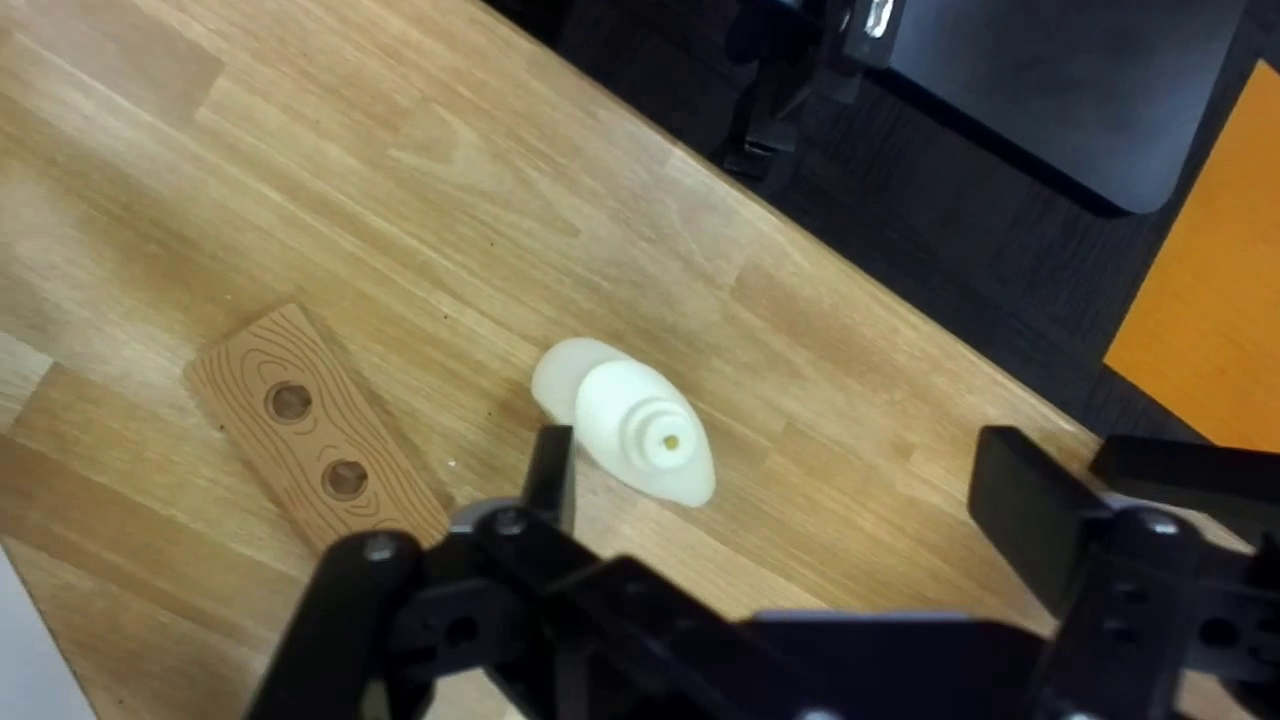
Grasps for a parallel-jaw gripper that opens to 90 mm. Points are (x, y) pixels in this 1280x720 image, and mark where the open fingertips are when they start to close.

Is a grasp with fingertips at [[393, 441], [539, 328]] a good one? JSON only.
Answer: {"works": false, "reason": "misses"}

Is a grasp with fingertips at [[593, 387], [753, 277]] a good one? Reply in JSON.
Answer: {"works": false, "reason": "slips"}

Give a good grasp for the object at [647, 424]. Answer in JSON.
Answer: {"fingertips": [[567, 490], [707, 375]]}

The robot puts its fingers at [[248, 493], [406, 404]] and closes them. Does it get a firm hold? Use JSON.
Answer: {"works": true}

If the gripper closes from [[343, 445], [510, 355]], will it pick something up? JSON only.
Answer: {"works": false, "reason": "finger_hits_object"}

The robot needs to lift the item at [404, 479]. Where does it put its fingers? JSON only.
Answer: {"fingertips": [[237, 493], [408, 390]]}

